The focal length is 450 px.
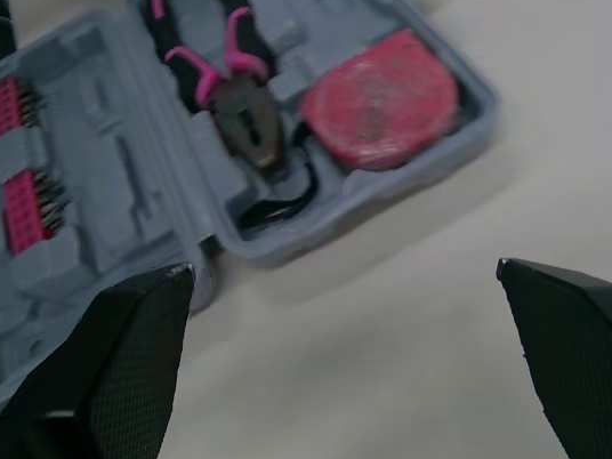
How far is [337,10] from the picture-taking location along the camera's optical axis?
228 millimetres

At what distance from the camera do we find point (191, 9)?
0.848 ft

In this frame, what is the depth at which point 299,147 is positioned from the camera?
198 mm

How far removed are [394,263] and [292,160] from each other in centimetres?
6.2

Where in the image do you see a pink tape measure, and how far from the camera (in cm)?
[381,102], 18.0 cm

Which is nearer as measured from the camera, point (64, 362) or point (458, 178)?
point (64, 362)

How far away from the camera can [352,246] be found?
19.1cm

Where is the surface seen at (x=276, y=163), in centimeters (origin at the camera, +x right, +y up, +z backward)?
(-1.2, 2.7, -18.6)

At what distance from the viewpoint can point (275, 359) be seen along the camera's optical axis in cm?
17.9

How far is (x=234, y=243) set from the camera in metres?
0.17

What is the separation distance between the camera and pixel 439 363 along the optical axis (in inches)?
6.40

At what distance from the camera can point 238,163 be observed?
0.19 m

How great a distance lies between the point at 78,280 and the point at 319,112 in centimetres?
12.6

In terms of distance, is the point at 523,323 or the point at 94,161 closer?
the point at 523,323

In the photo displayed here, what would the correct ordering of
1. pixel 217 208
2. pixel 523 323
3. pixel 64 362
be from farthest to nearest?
pixel 217 208
pixel 523 323
pixel 64 362

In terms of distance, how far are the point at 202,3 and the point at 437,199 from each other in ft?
0.58

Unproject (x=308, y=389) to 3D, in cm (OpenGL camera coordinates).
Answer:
(0.1, -6.1, -17.1)

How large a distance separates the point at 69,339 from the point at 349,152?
12.7cm
